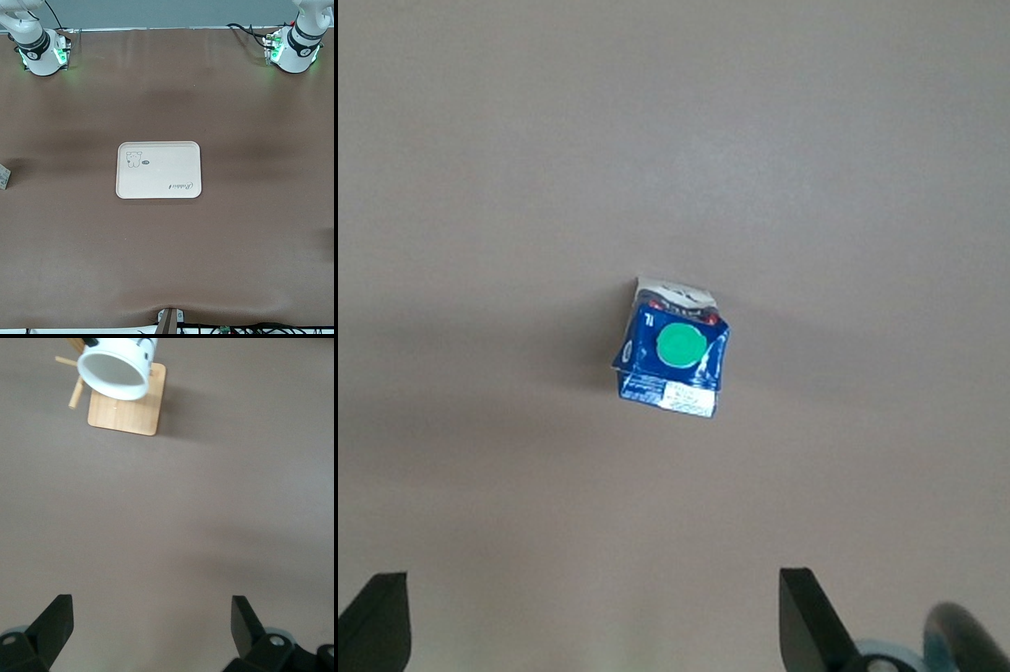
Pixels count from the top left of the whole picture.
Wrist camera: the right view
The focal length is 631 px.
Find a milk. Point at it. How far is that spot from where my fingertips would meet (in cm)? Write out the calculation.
Where the fingertips would meet: at (594, 580), depth ≈ 16.4 cm
Milk: at (675, 350), depth ≈ 46.0 cm
Forward = object depth − fingertip depth = 46.0 − 16.4 = 29.6 cm
Right of the fingertips ≈ 3.9 cm
Down from the fingertips ≈ -6.1 cm
Distance = √(forward² + right² + down²) = √(29.6² + 3.9² + (-6.1)²) = 30.5 cm
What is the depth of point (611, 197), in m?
0.624
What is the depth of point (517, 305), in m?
0.641
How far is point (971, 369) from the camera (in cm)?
66.5
